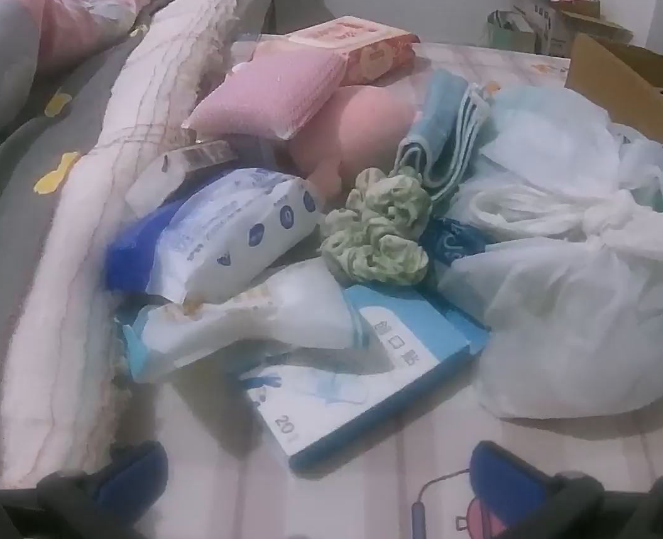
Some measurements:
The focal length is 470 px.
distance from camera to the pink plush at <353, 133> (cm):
31.9
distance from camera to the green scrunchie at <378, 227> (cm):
26.8
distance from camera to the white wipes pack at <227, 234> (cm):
24.0
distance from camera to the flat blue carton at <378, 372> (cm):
22.7
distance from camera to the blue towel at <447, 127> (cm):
30.8
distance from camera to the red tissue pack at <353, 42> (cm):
48.5
